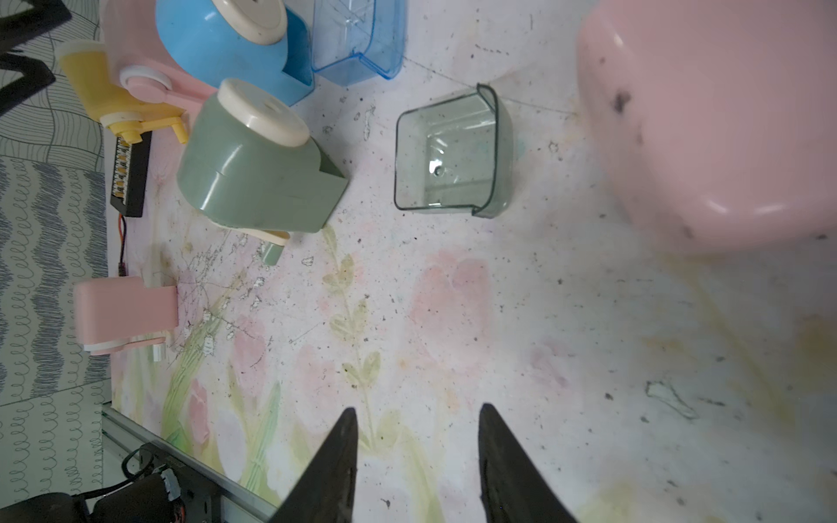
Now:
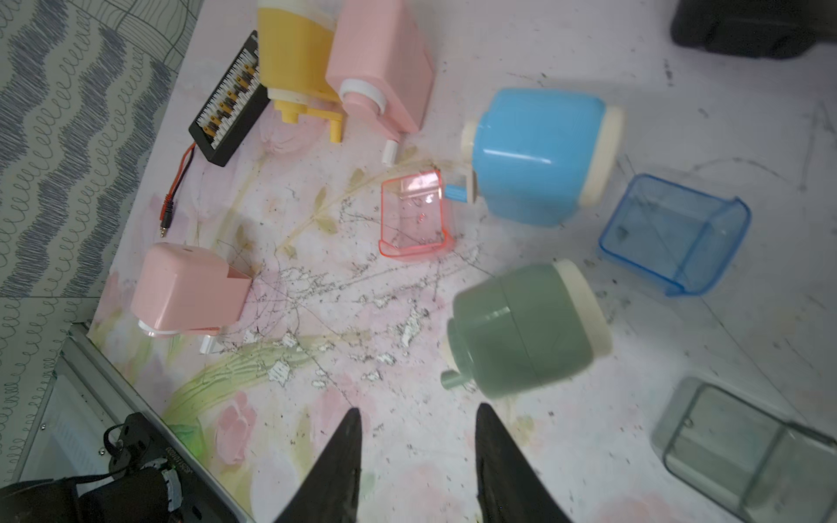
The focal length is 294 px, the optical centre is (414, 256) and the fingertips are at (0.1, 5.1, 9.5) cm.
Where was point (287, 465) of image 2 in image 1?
[231, 416]
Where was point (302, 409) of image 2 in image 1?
[227, 364]
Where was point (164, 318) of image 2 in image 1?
[92, 333]
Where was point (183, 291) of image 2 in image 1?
[101, 306]
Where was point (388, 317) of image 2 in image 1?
[250, 248]
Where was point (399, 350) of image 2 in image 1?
[263, 269]
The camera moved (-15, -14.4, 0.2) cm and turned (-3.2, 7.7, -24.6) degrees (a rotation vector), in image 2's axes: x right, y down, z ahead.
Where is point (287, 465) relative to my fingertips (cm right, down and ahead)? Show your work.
Match in image 1: (231, 416)
Lens distortion: small
With the camera's turn undone = (231, 416) rotated by (3.2, -7.7, 24.6) degrees = (123, 306)
Disparity in x = 123 - 287 = -164 px
Pixels from centre = 123 - 414 = -291 px
Depth = (focal length · move right - pixels from centre · move ahead) / disparity = (294 · (-15) - (-291) · 0.2) / (-164) = (-4410 - (-58.2)) / (-164) = -4351.8 / (-164) = 26.5 cm
Right of the camera ≈ -11.5 cm
Down from the camera ≈ 17.7 cm
Offset = (right, down, depth) - fingertips = (-11.5, 17.7, 26.5) - (0.1, 5.1, 9.5) = (-11.6, 12.6, 17.0) cm
Would closing now pinch that exact spot? no
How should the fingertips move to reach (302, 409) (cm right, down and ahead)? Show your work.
Match in image 1: (227, 364)
Lens distortion: small
With the camera's turn undone = (227, 364) rotated by (3.2, -7.7, 24.6) degrees = (141, 253)
Disparity in x = 141 - 302 = -161 px
Pixels from centre = 141 - 414 = -273 px
Depth = (focal length · move right - pixels from centre · move ahead) / disparity = (294 · (-15) - (-273) · 0.2) / (-161) = (-4410 - (-54.6)) / (-161) = -4355.4 / (-161) = 27.1 cm
Right of the camera ≈ -10.4 cm
Down from the camera ≈ 13.2 cm
Offset = (right, down, depth) - fingertips = (-10.4, 13.2, 27.1) - (0.1, 5.1, 9.5) = (-10.5, 8.1, 17.6) cm
Would closing now pinch that exact spot? no
